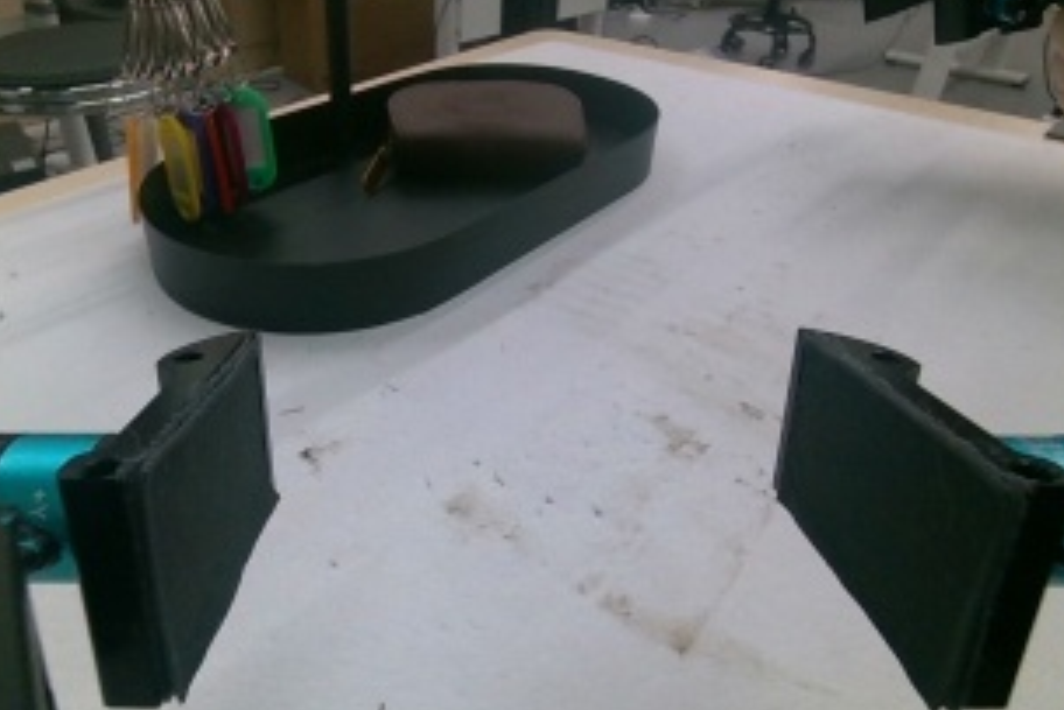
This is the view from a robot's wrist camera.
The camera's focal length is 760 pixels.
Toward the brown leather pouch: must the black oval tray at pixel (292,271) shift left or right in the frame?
Right
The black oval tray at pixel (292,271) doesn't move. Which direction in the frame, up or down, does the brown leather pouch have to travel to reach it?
Down
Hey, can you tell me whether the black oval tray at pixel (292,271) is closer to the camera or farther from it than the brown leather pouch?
Closer
